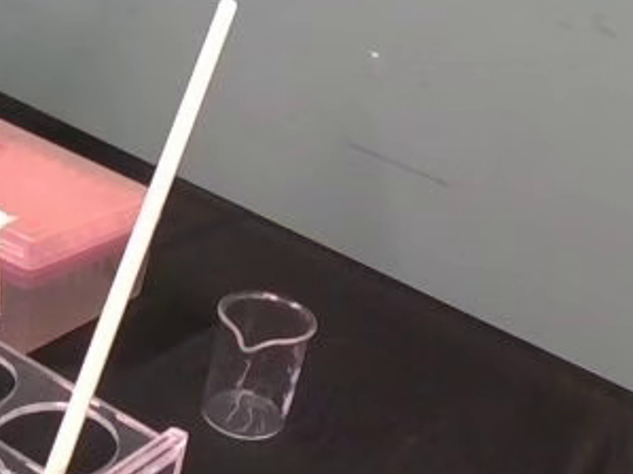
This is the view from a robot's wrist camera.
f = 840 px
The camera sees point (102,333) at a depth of 24.3 centimetres.
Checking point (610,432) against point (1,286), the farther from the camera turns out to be point (610,432).
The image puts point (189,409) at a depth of 35.5 centimetres.
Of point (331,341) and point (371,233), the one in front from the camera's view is point (331,341).
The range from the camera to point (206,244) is 49.2 centimetres.
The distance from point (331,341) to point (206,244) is 10.5 centimetres.
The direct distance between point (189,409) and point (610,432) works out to 21.4 centimetres.
